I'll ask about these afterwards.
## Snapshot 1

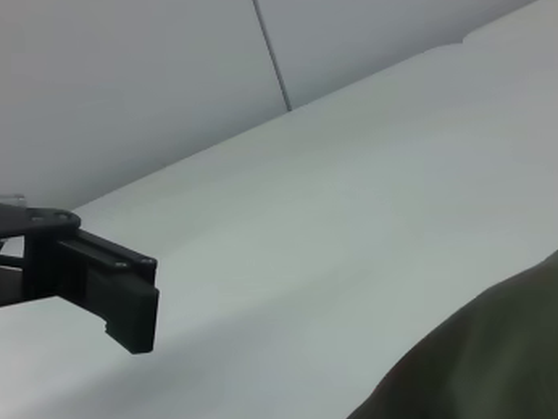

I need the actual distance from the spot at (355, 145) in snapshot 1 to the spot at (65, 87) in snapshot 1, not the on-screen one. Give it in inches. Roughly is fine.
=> 11 inches
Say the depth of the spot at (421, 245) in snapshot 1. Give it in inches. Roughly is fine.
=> 22 inches
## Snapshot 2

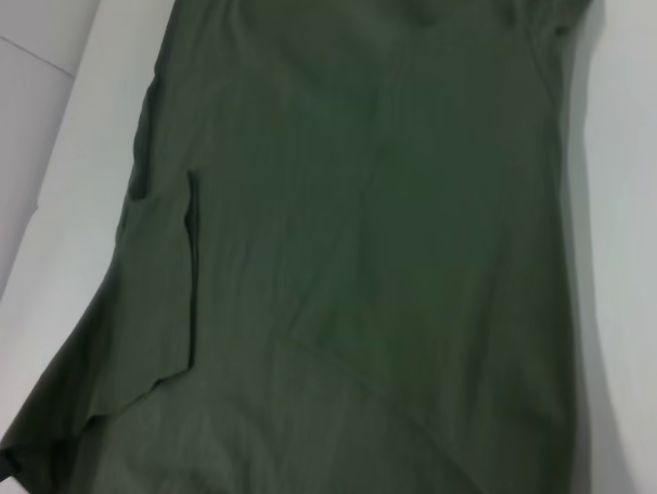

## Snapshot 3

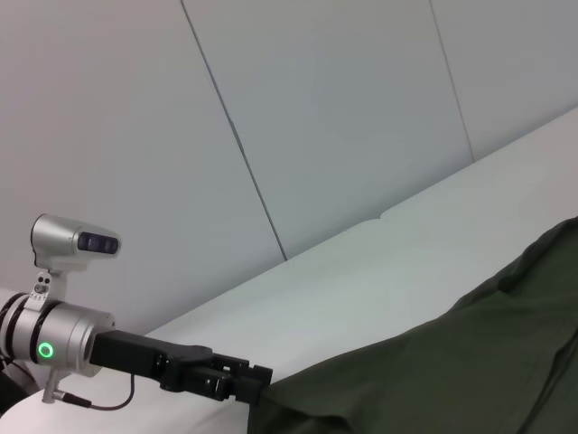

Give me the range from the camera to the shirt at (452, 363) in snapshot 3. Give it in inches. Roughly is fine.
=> 18 inches
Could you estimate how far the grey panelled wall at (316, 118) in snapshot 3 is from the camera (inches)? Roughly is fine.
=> 34 inches
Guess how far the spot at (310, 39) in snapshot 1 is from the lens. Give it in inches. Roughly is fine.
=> 36 inches
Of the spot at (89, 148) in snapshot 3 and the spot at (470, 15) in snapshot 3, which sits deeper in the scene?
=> The spot at (470, 15) in snapshot 3
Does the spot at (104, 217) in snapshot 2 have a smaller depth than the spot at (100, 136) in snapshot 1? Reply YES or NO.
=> YES
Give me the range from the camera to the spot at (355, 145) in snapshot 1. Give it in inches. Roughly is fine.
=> 30 inches
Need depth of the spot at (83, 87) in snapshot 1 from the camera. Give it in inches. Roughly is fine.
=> 34 inches
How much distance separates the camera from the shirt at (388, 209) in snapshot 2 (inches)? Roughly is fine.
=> 14 inches
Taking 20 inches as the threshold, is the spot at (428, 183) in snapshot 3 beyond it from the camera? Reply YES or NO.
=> YES
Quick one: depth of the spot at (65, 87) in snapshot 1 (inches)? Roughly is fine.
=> 34 inches
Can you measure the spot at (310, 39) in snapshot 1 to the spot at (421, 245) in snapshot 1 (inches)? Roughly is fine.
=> 16 inches
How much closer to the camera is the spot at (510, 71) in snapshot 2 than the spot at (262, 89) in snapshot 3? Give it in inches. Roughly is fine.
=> 20 inches
